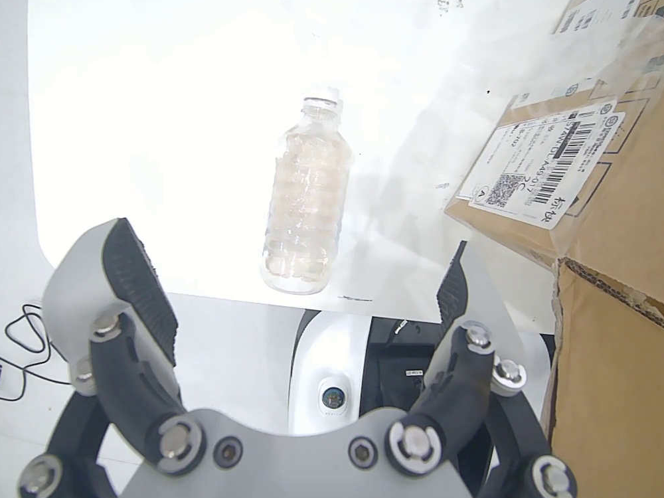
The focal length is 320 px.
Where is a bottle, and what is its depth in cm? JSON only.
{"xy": [312, 159], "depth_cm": 26.8}
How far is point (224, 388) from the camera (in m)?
1.086
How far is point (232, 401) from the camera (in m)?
1.093
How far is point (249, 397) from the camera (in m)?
1.088
